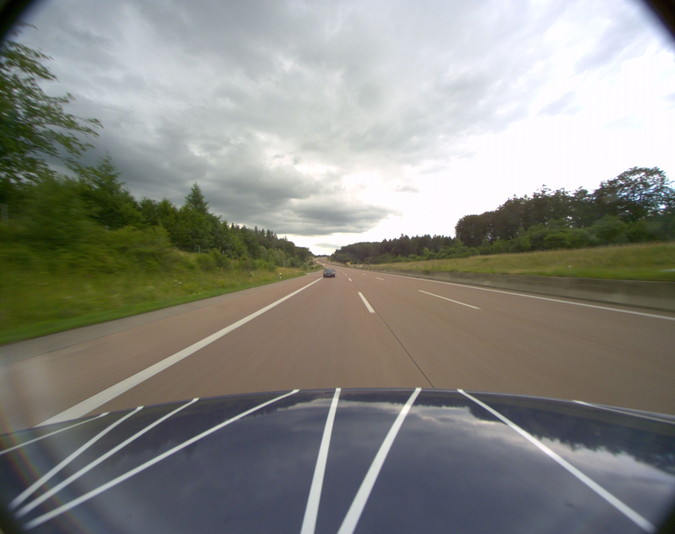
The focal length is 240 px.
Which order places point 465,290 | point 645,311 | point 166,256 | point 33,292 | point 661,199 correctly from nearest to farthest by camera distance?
point 645,311, point 33,292, point 465,290, point 166,256, point 661,199

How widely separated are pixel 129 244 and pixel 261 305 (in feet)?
36.2

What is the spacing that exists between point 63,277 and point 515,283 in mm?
21947

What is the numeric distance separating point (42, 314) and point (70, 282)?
3517 mm

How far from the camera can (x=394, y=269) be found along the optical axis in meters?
42.2

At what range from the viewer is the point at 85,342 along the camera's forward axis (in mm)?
5838

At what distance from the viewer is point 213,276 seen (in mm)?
22629

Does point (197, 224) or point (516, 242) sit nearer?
point (197, 224)

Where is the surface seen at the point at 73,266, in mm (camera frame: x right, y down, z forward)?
(-12530, -170, 11204)

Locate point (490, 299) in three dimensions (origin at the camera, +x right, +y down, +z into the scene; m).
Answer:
(6.83, 1.33, 10.69)

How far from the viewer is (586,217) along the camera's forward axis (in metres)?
79.4

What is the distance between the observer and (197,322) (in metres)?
7.72

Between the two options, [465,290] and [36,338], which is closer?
[36,338]

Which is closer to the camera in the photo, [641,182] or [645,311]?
[645,311]

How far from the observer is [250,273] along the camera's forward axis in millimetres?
29490

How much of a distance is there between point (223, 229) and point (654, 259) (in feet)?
178

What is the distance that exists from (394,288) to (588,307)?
31.2ft

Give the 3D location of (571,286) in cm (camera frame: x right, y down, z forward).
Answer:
(941, 69, 959)

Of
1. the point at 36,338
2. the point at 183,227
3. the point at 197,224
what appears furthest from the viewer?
the point at 197,224

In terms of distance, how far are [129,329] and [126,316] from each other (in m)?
2.10

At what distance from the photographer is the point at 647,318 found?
21.6ft

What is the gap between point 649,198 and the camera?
7142cm

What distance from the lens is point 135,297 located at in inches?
463
